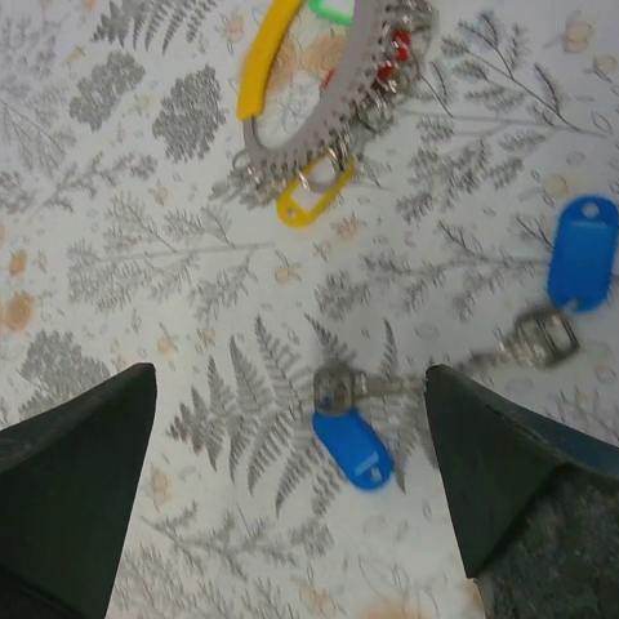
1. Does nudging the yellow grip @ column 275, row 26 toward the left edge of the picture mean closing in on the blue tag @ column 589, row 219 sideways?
No
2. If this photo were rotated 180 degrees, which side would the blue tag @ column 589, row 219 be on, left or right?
Left
